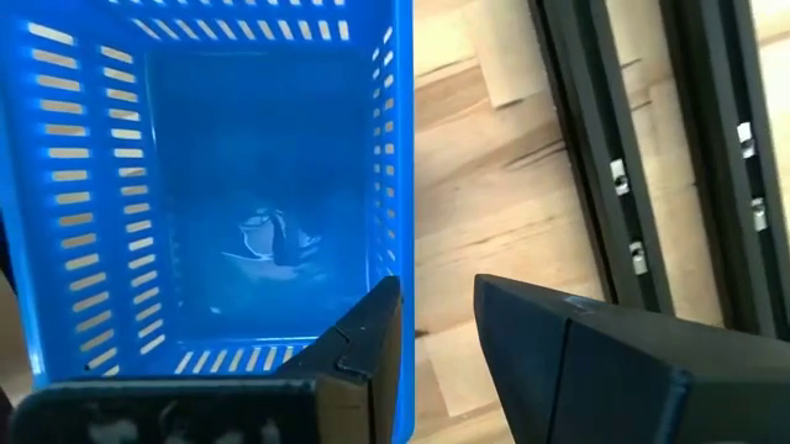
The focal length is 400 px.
up-down alignment to the blue basket at [206, 127], tool frame: 1.4 in up
fingers to the blue basket at [206, 127] forward along the gripper's pointing direction: 3.1 in
the blue basket at [206, 127] side relative to gripper (left/right): left
